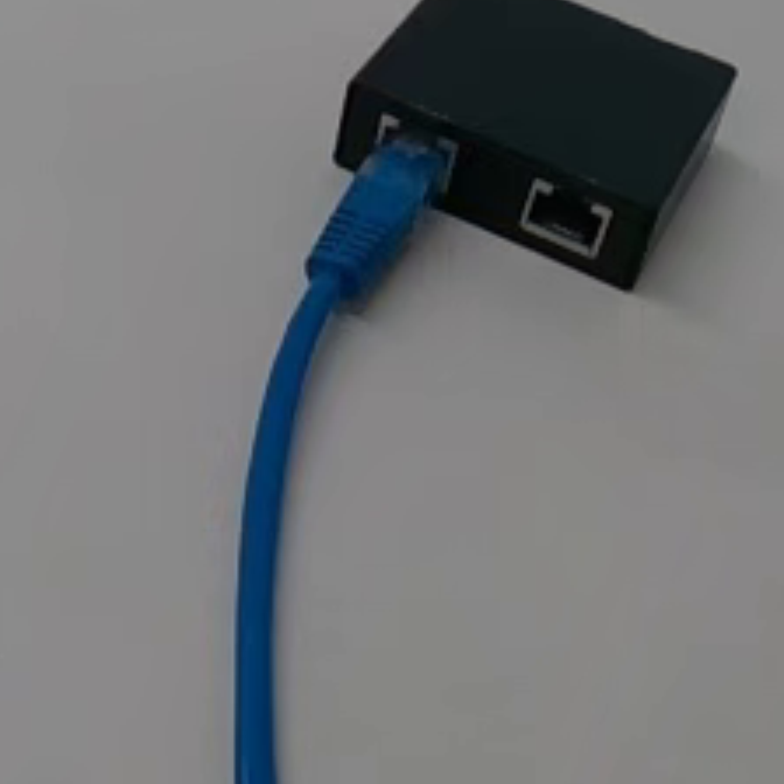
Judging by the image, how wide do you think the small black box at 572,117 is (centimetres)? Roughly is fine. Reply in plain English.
The real-world width of the small black box at 572,117 is close to 5 cm.
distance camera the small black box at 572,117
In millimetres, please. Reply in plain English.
Seen from the camera, the small black box at 572,117 lies at a depth of 226 mm.
